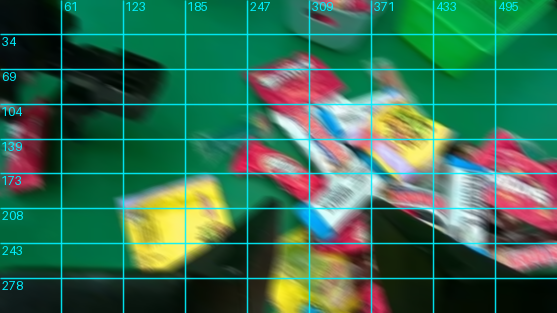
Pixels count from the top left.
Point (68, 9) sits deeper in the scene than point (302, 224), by 84 millimetres.
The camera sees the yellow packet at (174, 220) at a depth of 242 millimetres.
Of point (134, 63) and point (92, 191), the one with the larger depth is point (92, 191).
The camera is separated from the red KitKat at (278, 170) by 257 millimetres.
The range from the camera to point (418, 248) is 66 millimetres.
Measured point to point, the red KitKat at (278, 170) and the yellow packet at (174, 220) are 95 millimetres apart.
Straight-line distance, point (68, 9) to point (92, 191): 227 millimetres.
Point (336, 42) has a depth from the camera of 330 millimetres.
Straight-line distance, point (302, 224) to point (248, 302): 195 millimetres.
